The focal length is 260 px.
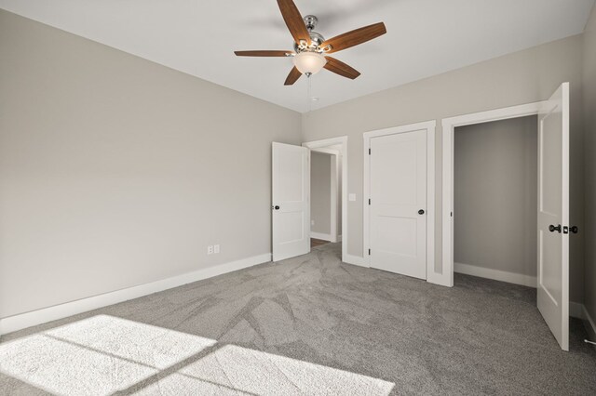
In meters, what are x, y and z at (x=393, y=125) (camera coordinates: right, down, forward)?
(1.40, -1.06, 3.78)

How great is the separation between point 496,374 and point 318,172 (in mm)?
5330

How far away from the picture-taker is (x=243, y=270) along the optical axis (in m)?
3.93

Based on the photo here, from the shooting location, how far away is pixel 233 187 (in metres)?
3.92

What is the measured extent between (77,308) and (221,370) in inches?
72.7

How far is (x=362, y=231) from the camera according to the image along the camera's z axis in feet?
13.6

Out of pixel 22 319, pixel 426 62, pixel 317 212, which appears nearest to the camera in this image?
pixel 22 319

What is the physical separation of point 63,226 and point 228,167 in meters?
1.98

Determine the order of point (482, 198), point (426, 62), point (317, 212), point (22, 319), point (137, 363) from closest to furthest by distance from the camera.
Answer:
point (137, 363)
point (22, 319)
point (426, 62)
point (482, 198)
point (317, 212)

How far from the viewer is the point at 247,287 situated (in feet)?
10.5

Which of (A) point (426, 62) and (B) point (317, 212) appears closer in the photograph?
(A) point (426, 62)

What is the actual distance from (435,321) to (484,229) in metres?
1.99

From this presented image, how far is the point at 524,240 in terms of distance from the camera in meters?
3.35

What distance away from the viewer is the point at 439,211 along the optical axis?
336 centimetres

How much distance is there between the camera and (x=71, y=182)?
2.53 meters

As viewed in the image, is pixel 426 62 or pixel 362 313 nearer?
pixel 362 313

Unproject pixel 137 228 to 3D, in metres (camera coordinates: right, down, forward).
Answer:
(-1.85, 0.35, 2.96)

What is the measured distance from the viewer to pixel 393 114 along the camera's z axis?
3.78 meters

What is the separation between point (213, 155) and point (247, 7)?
6.46 ft

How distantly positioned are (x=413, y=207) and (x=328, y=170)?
3.14 m

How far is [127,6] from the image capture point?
217 centimetres

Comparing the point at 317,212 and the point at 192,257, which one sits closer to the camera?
the point at 192,257

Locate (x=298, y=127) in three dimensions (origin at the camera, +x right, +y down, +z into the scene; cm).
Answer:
(1, -136, 497)
